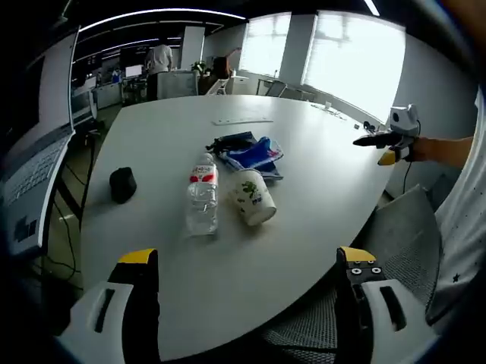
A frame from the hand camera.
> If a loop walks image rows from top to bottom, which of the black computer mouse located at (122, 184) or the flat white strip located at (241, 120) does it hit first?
the flat white strip
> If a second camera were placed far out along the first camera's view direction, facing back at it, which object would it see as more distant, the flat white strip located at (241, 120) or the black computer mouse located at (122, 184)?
the black computer mouse
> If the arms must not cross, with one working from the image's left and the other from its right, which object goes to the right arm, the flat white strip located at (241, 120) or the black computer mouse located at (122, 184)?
the flat white strip
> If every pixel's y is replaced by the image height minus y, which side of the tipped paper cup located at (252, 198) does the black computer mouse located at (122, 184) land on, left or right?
left
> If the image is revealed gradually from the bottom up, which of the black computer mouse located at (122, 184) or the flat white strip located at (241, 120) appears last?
the flat white strip
